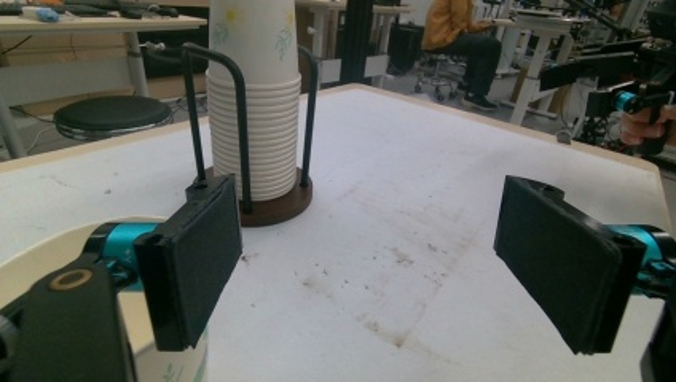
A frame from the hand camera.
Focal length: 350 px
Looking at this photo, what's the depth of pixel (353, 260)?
25.6 cm
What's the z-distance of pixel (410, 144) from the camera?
46.9 cm
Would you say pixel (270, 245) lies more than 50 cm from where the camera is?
No
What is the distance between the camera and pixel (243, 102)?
22.8 cm
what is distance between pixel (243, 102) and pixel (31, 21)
124.6 cm
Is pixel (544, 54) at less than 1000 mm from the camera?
No
